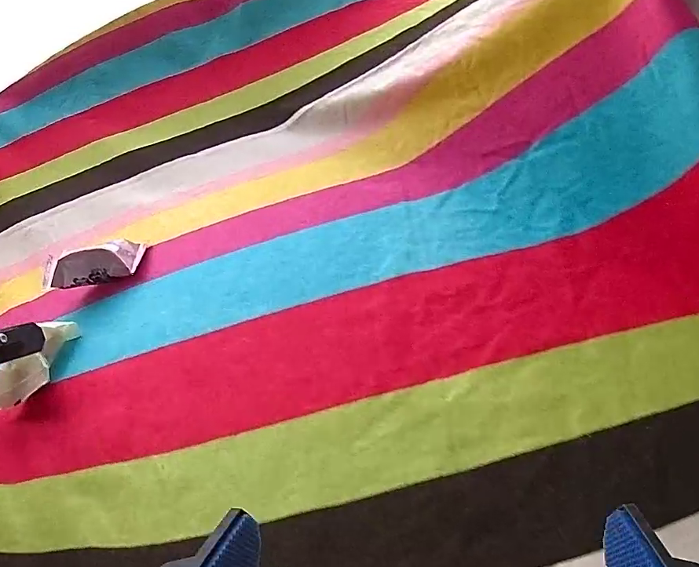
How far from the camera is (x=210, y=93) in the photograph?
48.8cm

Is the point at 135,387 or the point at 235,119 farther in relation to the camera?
the point at 235,119

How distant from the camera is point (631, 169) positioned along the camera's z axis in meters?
0.22

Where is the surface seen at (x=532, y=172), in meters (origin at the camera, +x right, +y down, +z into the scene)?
(0.103, -0.068, 0.265)

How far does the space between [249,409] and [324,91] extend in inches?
12.14

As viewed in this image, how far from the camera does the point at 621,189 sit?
0.747ft

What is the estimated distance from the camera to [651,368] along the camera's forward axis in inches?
6.79

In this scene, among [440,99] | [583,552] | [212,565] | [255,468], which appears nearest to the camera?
[212,565]

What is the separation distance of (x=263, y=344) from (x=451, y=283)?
98 mm

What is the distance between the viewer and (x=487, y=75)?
11.47 inches

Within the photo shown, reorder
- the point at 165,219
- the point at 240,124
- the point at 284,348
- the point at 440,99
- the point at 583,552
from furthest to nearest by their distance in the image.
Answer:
1. the point at 240,124
2. the point at 165,219
3. the point at 440,99
4. the point at 284,348
5. the point at 583,552

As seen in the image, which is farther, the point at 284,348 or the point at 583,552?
the point at 284,348

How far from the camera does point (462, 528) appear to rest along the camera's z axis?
5.84 inches

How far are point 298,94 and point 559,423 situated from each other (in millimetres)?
384

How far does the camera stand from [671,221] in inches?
8.10

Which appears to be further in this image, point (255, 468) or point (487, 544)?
point (255, 468)

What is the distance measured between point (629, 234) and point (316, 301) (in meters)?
0.17

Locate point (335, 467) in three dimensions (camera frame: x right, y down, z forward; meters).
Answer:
(-0.007, 0.071, 0.179)

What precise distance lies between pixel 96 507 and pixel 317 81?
39.0 cm

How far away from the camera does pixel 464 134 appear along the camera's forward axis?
301mm

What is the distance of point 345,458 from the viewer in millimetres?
181

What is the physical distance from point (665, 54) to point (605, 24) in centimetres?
4.9

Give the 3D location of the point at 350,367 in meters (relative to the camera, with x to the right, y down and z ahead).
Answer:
(0.000, 0.037, 0.213)
